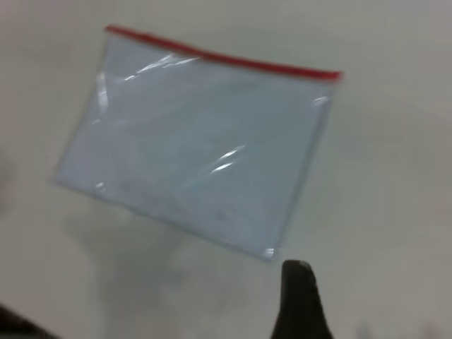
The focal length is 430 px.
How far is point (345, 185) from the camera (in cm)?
44.9
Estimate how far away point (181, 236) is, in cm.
48.3
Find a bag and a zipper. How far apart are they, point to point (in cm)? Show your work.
Bag: at (198, 142), depth ≈ 51.9 cm
Zipper: at (226, 58), depth ≈ 55.1 cm
Gap in the image plane ≈ 11.5 cm
Depth gap = 55.1 - 51.9 = 3.2 cm
Straight-line distance = √(gap in the image plane² + depth gap²) = √(11.5² + 3.2²) = 11.9 cm
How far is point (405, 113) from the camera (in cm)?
46.0
